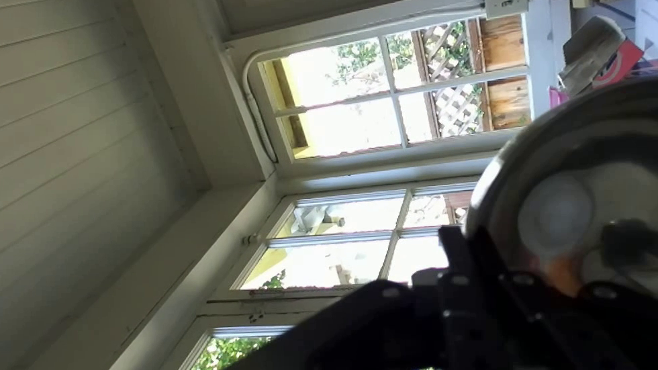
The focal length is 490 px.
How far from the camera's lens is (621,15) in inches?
50.11

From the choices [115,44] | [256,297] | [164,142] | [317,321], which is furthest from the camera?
[164,142]

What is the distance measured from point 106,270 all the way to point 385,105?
971 mm

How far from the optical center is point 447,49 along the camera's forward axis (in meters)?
2.71

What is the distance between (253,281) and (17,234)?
557mm

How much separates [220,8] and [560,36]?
3.377ft

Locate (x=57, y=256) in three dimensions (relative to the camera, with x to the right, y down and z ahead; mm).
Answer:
(-649, 175, 1241)

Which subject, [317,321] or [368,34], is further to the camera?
[368,34]

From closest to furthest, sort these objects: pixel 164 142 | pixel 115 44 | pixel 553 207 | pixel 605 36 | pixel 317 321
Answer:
pixel 317 321 → pixel 553 207 → pixel 605 36 → pixel 115 44 → pixel 164 142

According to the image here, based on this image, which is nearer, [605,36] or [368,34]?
[605,36]

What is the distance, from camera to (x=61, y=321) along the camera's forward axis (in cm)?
121.5

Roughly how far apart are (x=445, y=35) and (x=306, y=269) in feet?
5.82

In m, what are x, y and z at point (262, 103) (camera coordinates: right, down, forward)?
(-0.218, -0.272, 1.689)

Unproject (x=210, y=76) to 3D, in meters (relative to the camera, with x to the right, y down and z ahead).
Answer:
(-0.363, -0.333, 1.583)

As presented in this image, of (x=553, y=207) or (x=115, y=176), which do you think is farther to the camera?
(x=115, y=176)

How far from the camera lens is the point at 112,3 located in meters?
1.53

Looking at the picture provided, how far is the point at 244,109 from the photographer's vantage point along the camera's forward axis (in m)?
1.64

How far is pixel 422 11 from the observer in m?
1.43

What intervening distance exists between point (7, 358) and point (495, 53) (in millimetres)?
2473

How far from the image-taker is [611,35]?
0.70 m

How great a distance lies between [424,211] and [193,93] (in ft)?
2.69

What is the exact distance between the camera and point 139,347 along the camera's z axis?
3.540ft

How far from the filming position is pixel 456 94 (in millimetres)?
2695
